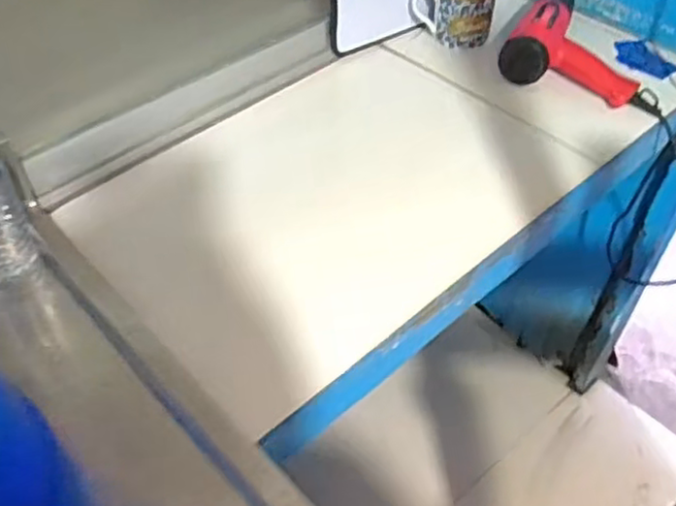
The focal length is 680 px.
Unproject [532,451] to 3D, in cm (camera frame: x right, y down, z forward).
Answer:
(42.3, 43.1, 150.0)

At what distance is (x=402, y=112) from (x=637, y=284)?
2.072 ft

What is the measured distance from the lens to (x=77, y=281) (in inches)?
27.65

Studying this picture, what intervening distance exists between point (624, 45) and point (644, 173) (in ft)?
0.72

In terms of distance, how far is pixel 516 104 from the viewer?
972 millimetres

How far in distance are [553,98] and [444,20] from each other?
0.21 metres

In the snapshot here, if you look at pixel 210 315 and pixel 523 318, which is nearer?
pixel 210 315

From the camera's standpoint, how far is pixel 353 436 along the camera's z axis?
1484 mm

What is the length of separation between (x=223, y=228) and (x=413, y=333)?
25.3 cm

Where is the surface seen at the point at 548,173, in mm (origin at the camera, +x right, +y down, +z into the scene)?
(268, -102, 874)

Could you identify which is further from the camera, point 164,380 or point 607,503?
point 607,503

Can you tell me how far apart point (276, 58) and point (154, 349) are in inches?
20.17

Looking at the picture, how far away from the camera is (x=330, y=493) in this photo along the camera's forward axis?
55.82 inches

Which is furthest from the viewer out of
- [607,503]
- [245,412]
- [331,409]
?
[607,503]

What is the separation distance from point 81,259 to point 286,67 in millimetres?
444

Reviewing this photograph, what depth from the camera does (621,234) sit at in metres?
1.25

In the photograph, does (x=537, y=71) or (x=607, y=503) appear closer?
(x=537, y=71)

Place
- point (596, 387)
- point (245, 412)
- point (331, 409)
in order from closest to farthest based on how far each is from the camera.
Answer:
point (245, 412) < point (331, 409) < point (596, 387)

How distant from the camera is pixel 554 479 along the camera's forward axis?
4.810 ft

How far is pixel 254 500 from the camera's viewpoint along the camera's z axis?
55.5 centimetres

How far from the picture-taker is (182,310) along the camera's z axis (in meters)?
0.71

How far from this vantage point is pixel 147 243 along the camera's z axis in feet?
2.52

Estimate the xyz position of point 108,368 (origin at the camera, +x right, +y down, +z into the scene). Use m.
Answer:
(-0.228, 0.115, 0.664)
